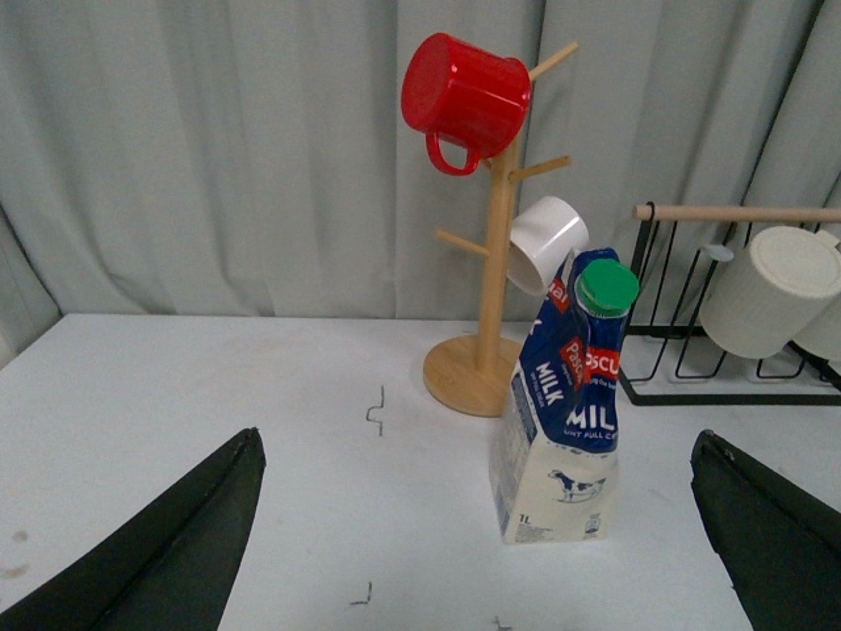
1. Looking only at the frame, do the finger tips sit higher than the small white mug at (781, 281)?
no
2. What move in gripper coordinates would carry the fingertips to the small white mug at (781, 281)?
right 0.275 m / down 0.107 m / forward 0.292 m
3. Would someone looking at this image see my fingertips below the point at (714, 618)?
no
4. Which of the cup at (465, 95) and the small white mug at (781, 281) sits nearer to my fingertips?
cup
